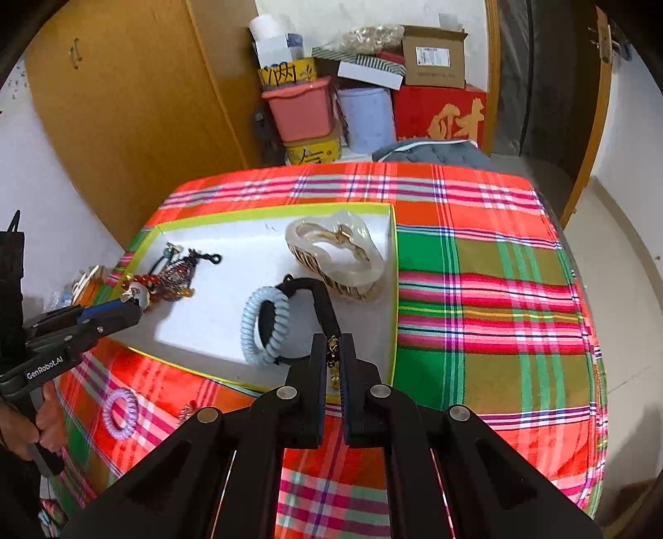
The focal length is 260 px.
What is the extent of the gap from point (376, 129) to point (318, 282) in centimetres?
83.9

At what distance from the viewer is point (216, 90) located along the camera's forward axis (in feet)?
1.506

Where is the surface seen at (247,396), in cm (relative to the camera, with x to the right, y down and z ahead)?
(-5.7, 8.2, 15.7)

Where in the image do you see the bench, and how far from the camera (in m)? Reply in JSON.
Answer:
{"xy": [477, 290], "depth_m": 0.174}

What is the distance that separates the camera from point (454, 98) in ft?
2.345

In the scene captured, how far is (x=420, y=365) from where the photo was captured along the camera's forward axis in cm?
15.2

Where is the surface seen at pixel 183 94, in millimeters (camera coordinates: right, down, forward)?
(-372, -465, 439)

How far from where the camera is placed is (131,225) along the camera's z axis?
0.805 meters

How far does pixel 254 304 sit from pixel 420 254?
0.457 feet

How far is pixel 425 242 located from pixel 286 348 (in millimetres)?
146

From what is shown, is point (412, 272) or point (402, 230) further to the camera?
point (402, 230)

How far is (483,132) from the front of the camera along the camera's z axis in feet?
2.661

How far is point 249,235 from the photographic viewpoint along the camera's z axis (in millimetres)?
250

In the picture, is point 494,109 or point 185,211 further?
point 494,109

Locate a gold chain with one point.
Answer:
(332, 365)

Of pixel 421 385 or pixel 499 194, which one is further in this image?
pixel 499 194

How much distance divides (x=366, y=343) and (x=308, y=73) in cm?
86.2

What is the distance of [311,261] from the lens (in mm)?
184

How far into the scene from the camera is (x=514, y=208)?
218 mm
